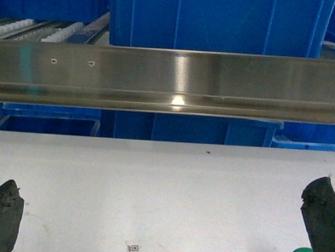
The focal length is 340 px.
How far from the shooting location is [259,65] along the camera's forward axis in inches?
19.42

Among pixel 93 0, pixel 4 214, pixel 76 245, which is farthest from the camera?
pixel 93 0

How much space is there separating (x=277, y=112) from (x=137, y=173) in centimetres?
23.0

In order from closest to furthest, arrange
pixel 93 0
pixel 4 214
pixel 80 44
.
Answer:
pixel 4 214 < pixel 80 44 < pixel 93 0

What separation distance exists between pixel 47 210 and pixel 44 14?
0.660 metres

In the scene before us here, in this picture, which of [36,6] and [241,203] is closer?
[241,203]

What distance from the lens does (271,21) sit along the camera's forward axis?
50.0 cm

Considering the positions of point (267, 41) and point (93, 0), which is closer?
point (267, 41)

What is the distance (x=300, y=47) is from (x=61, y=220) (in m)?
0.416

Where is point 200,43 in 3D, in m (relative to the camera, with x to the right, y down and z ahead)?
(0.049, -0.123, 0.512)

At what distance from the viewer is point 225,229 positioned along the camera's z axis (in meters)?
0.450

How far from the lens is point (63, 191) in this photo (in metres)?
0.470

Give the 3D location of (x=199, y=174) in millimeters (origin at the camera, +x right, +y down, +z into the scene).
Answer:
(47, 75, 535)

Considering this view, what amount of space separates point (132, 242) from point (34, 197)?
15.0 centimetres

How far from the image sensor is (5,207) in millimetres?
84

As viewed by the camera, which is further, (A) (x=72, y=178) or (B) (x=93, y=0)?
(B) (x=93, y=0)

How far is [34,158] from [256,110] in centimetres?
34.9

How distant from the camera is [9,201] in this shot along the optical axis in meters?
0.087

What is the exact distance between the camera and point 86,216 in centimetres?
43.6

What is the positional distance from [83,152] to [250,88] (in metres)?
0.276

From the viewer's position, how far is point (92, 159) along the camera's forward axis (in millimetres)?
535

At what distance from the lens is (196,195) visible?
0.496 m

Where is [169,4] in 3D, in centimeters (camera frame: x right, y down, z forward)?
(0.2, -17.2, 48.1)
